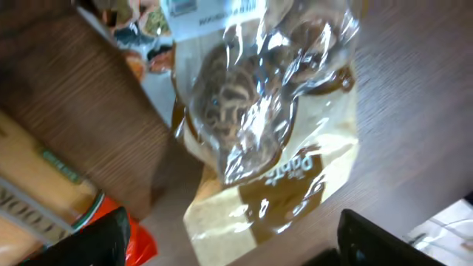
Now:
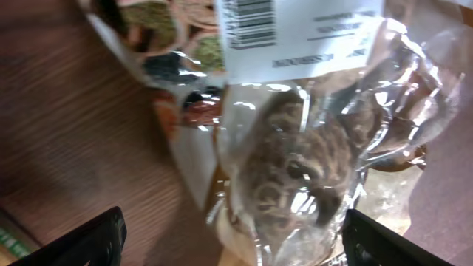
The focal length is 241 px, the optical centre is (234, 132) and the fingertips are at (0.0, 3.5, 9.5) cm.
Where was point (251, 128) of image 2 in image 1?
[200, 70]
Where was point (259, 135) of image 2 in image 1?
[206, 75]
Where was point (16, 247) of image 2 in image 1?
[64, 169]
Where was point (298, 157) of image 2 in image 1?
[229, 86]
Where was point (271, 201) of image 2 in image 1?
[215, 117]
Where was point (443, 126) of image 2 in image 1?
[346, 54]
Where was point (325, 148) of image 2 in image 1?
[250, 79]
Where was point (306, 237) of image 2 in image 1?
[249, 144]
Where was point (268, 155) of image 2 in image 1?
[212, 88]
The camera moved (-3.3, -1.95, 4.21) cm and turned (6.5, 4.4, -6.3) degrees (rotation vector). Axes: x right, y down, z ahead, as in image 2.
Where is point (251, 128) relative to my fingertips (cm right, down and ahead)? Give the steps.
In image 1: (200, 70)
Lens distortion: small
Corrected for the turn = (200, 70) rotated by (-6.5, -4.4, 6.3) degrees = (187, 94)
Parallax in x = 187 - 251 = -64 px
Pixels from centre = 187 - 234 = -47 px
Depth = (focal length * move right - pixels from centre * move ahead) / parallax = (241 * (-3.3) - (-47) * 4.21) / (-64) = (-795.3 - (-197.87)) / (-64) = -597.43 / (-64) = 9.3 cm
Right of the camera = (x - centre x) * depth / focal length = (251 - 234) * 9.3 / 241 = 0.7 cm
Down from the camera = (y - centre y) * depth / focal length = (128 - 132) * 9.3 / 241 = -0.2 cm
Offset = (right, down, depth) - fingertips = (0.7, -0.2, 9.3) - (0.0, 3.5, 9.5) = (0.7, -3.7, -0.2) cm
If I closed now, would that point be between the fingertips? no
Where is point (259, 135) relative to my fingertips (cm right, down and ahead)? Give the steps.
In image 1: (206, 75)
Lens distortion: small
Corrected for the turn = (206, 75) rotated by (-6.5, -4.4, 6.3) degrees = (193, 99)
Parallax in x = 193 - 259 = -66 px
Pixels from centre = 193 - 234 = -41 px
Depth = (focal length * move right - pixels from centre * move ahead) / parallax = (241 * (-3.3) - (-41) * 4.21) / (-66) = (-795.3 - (-172.61)) / (-66) = -622.69 / (-66) = 9.4 cm
Right of the camera = (x - centre x) * depth / focal length = (259 - 234) * 9.4 / 241 = 1.0 cm
Down from the camera = (y - centre y) * depth / focal length = (135 - 132) * 9.4 / 241 = 0.1 cm
Offset = (right, down, depth) - fingertips = (1.0, 0.1, 9.4) - (0.0, 3.5, 9.5) = (1.0, -3.4, -0.1) cm
If I closed now, would that point be between the fingertips? no
